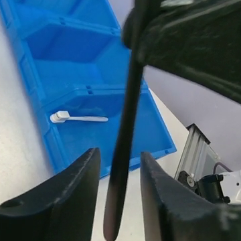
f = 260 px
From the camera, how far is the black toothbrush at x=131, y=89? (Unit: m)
0.094 metres
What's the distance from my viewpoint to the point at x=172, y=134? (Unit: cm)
77.4 centimetres
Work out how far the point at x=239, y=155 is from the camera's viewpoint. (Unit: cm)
86.0 centimetres
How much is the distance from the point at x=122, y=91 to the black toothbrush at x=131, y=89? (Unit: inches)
17.2 inches
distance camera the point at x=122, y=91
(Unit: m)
0.528 metres
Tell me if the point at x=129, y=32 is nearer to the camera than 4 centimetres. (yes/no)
no
